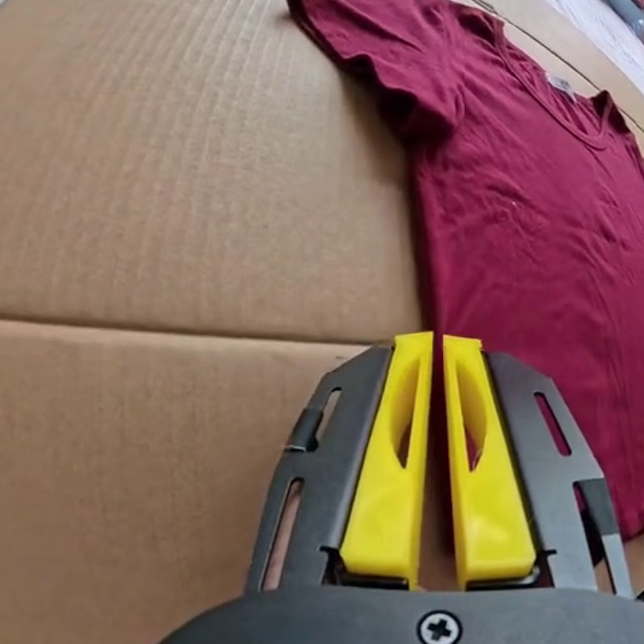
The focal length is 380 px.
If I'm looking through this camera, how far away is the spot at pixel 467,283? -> roughly 0.254 m
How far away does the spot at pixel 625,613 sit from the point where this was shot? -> roughly 0.034 m
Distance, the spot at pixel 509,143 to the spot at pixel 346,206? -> roughly 0.220 m
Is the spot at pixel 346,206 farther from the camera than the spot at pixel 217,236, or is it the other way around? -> the spot at pixel 346,206
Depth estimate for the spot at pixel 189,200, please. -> roughly 0.205 m
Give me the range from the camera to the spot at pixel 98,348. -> roughly 0.170 m
